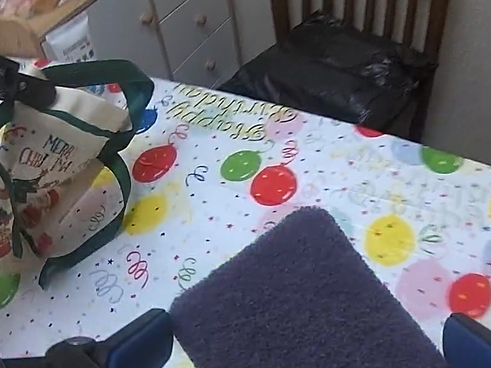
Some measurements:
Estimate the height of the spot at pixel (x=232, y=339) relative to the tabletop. Its height is 16.9 cm.
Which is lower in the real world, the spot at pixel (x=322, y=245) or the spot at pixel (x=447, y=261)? The spot at pixel (x=447, y=261) is lower.
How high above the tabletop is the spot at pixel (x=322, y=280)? Its height is 17.2 cm.
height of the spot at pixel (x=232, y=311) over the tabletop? Its height is 17.1 cm.
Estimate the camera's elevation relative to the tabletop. It's 29.8 cm up.
